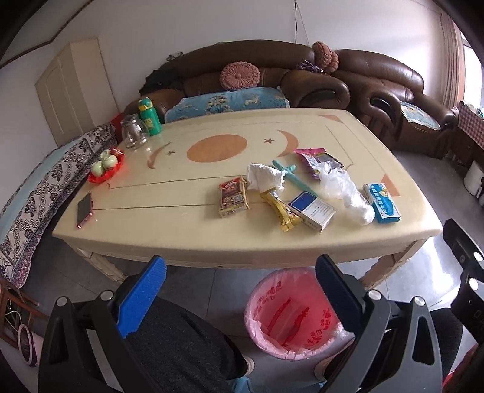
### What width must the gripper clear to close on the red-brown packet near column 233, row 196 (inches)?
2.4

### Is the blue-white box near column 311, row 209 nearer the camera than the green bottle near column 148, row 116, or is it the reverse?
blue-white box

